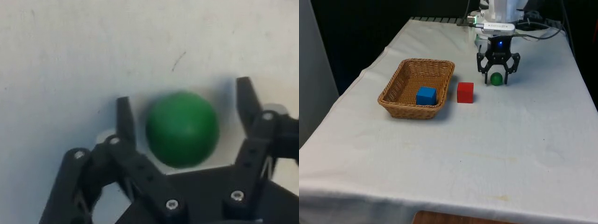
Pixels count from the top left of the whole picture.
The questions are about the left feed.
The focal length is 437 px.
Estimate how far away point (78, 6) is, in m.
0.234
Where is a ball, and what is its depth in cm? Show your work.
Position in the image: (182, 129)
Endpoints: (145, 133), (219, 127)
Span in the image = √((219 - 145)² + (133 - 127)²) = 74 px
Actual span ≈ 4.2 cm
Distance from the camera = focal length × actual span / span in the image = 437 × 4.2 / 74 = 24.8 cm
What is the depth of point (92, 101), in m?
0.267
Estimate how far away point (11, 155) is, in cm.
28.9
